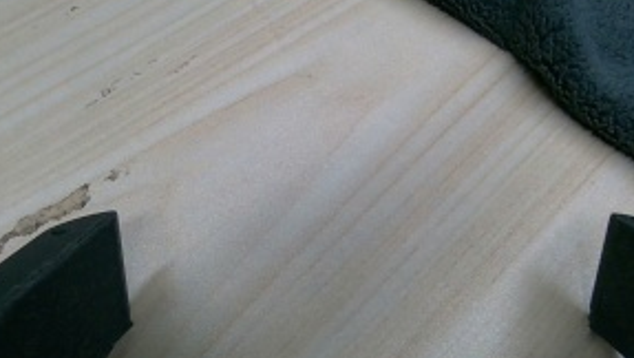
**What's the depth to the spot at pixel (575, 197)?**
11.0 centimeters.

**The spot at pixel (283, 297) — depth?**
9.9 centimeters.

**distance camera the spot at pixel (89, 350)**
7.3 centimeters.

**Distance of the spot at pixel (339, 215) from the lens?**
10.8 centimeters.

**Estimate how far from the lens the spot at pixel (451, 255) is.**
10.4 centimeters.

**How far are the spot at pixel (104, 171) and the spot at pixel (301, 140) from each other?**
4.7 centimeters.

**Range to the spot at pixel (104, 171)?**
11.4 centimeters.

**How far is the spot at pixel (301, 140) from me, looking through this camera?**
11.8 centimeters.

